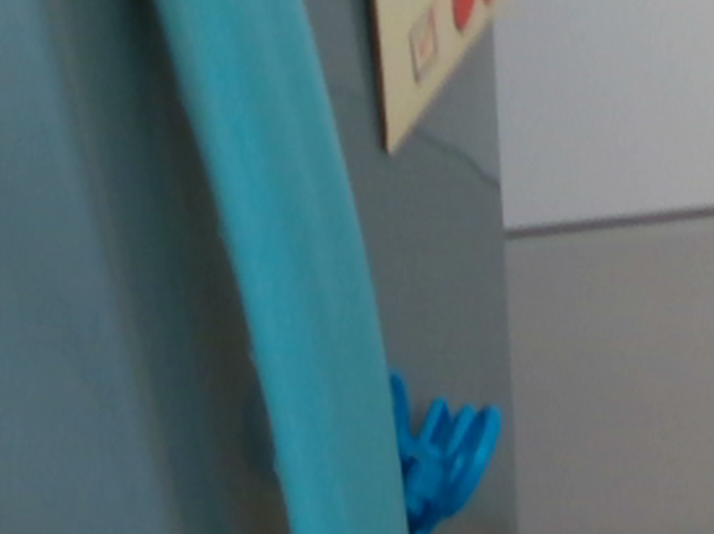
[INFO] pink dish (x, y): Pink dish not found.
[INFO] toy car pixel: Not in frame.
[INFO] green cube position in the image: Not in this picture.
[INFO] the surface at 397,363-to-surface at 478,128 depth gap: 5.1 centimetres.
